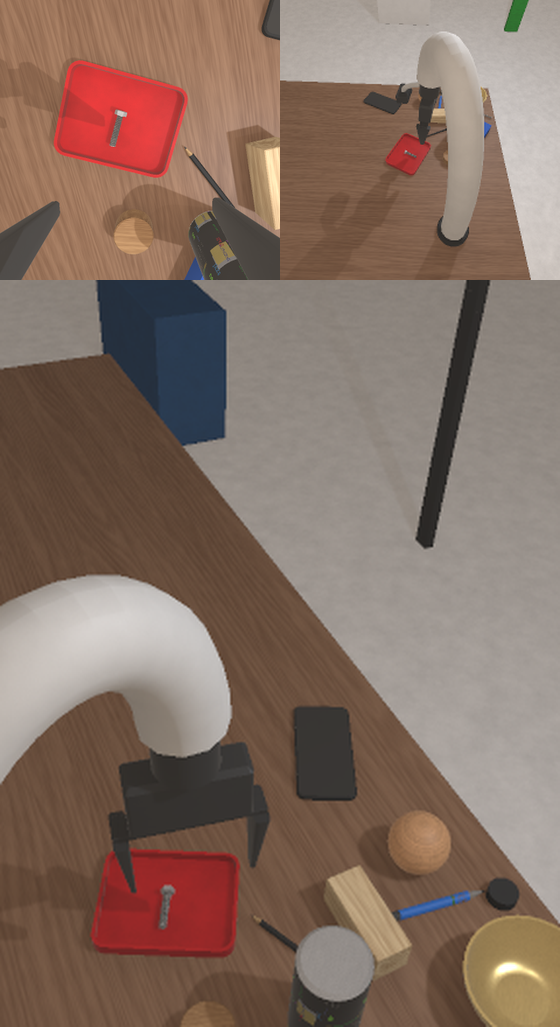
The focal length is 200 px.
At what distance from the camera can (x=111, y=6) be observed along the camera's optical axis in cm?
22.2

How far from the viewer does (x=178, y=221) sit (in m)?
0.266

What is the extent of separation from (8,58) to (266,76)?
30.9cm

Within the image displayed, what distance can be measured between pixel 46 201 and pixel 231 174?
0.247 metres

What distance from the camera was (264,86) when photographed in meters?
0.237

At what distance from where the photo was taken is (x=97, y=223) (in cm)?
26.6

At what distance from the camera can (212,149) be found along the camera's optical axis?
0.250 metres

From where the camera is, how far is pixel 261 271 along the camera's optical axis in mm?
76

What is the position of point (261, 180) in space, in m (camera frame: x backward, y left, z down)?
(-0.229, -0.144, 0.048)

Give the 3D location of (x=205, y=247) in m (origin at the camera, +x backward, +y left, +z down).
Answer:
(-0.212, -0.072, 0.117)

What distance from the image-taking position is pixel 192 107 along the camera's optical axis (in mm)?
241

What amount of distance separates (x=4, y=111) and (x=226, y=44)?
28.0 cm

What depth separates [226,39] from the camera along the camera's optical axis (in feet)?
0.749

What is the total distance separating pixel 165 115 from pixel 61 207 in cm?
18.2

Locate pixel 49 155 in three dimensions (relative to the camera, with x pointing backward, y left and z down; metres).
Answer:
(-0.250, 0.115, 0.020)

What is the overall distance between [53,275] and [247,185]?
297 millimetres

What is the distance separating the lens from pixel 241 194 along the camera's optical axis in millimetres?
261
